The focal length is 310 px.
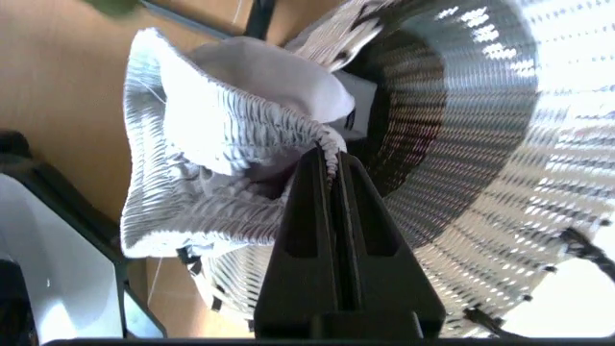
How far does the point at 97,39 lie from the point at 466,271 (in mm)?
636

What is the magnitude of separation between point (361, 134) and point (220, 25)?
359mm

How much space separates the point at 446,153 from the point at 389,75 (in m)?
0.221

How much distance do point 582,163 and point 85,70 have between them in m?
0.730

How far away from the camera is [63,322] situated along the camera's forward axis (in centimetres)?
37.0

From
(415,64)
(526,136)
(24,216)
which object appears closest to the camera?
(24,216)

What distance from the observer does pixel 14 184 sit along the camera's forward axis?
318mm

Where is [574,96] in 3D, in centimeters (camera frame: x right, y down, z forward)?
(35.1, -10.0, 40.8)

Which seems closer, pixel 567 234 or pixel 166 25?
pixel 567 234

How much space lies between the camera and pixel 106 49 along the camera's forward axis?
1.640ft

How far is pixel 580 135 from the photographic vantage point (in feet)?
1.296

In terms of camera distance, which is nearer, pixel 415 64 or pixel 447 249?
pixel 447 249

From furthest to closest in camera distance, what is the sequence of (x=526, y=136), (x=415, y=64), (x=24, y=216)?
(x=415, y=64)
(x=526, y=136)
(x=24, y=216)

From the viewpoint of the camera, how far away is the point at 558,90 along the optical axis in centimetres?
42.6

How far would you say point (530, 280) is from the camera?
0.319m

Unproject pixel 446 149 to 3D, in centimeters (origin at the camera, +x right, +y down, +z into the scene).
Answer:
(25.4, -4.2, 57.3)

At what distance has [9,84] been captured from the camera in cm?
47.2

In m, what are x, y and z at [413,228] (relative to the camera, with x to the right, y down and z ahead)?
(0.164, 0.087, 0.484)

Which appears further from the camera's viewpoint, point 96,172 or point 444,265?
point 96,172

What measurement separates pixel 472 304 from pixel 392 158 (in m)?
0.382

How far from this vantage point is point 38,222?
33.4cm

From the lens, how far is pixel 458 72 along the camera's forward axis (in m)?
0.562

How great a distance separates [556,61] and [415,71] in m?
0.250
